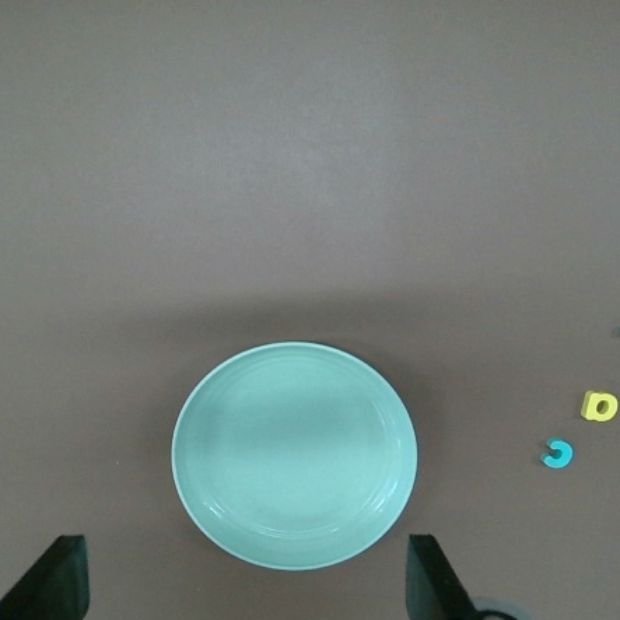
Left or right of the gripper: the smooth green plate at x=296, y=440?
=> right
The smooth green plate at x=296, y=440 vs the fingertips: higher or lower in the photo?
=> higher
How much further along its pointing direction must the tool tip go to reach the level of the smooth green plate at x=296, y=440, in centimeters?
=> 28.8
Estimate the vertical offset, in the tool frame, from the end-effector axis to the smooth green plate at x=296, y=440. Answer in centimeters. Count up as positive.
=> -4.5
